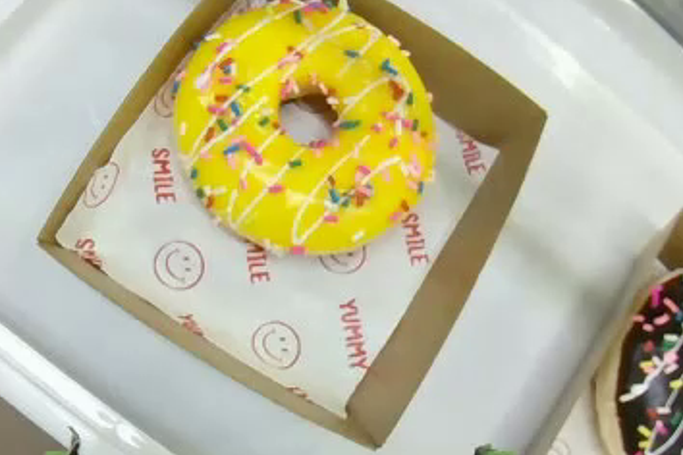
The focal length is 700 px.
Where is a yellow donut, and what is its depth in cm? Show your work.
Location: (315, 199)
Edge pixels: (176, 126), (433, 126)
Span in the image = 433 - 176 = 257 px
Actual span ≈ 8.9 cm
Distance from the camera = focal length · actual span / span in the image = 700 · 8.9 / 257 = 24.2 cm
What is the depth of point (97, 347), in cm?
23.6
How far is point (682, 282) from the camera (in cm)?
23.8
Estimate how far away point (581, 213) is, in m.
0.272
